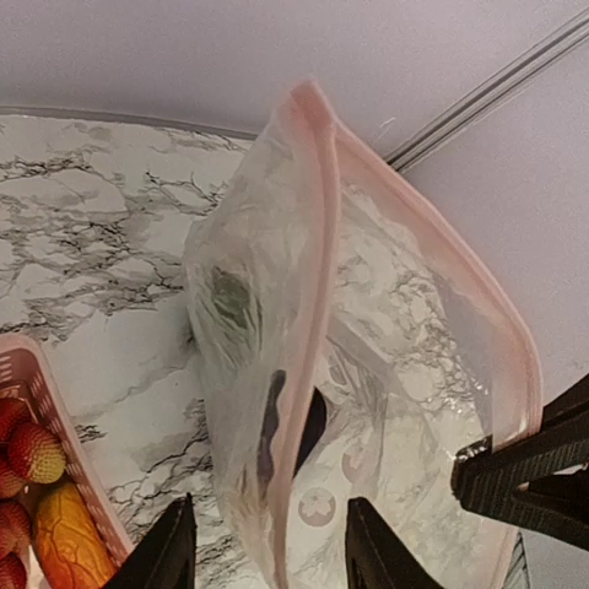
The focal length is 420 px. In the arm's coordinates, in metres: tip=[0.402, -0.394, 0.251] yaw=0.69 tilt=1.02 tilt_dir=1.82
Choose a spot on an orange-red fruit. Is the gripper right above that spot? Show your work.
Orange-red fruit: pixel (36, 457)
Going straight down, the gripper lands at: (91, 491)
Error right in the image ~ -0.048 m
Error up in the image ~ 0.019 m
Image right, in the arm's axes = (cos(yaw), sin(yaw)) = (cos(0.69), sin(0.69)) = (0.771, 0.637)
Image up, in the arm's axes = (-sin(yaw), cos(yaw)) = (-0.637, 0.771)
Move = error right * image right + error up * image up = -0.048 * (0.771, 0.637) + 0.019 * (-0.637, 0.771) = (-0.049, -0.016) m
New position = tip + move = (0.402, -0.394) + (-0.049, -0.016) = (0.353, -0.410) m
Distance to move = sqrt((-0.049)**2 + (-0.016)**2) = 0.052 m
Lined up (within 0.02 m)? 0.052 >= 0.02, so no
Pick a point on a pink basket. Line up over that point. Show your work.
Pink basket: pixel (6, 362)
Going straight down, the gripper lands at: (91, 491)
Error right in the image ~ -0.074 m
Error up in the image ~ 0.072 m
Image right, in the arm's axes = (cos(yaw), sin(yaw)) = (cos(0.69), sin(0.69)) = (0.771, 0.637)
Image up, in the arm's axes = (-sin(yaw), cos(yaw)) = (-0.637, 0.771)
Move = error right * image right + error up * image up = -0.074 * (0.771, 0.637) + 0.072 * (-0.637, 0.771) = (-0.103, 0.008) m
New position = tip + move = (0.402, -0.394) + (-0.103, 0.008) = (0.299, -0.386) m
Distance to move = sqrt((-0.103)**2 + 0.008**2) = 0.103 m
Lined up to begin with (within 0.02 m)? 0.103 >= 0.02, so no
